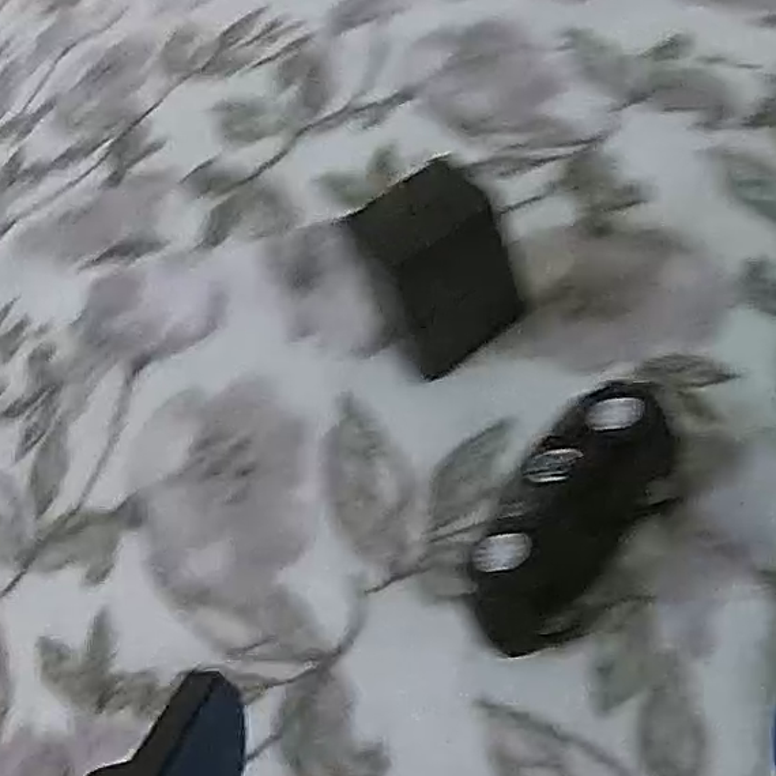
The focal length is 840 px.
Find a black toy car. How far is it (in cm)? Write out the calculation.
Pixel: (577, 515)
Endpoints: (483, 639), (665, 392)
Apparent size = √((665 − 483)² + (639 − 392)²) = 307 px
Real size ≈ 7.4 cm
Distance from the camera = focal length × real size ÷ apparent size = 840 × 7.4 ÷ 307 = 20.2 cm
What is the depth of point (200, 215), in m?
0.294
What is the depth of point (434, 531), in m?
0.227
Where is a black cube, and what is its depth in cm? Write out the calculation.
Pixel: (441, 264)
Endpoints: (383, 297), (503, 233)
Apparent size = √((503 − 383)² + (297 − 233)²) = 136 px
Real size ≈ 3.8 cm
Distance from the camera = focal length × real size ÷ apparent size = 840 × 3.8 ÷ 136 = 23.5 cm
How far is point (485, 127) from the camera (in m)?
0.293
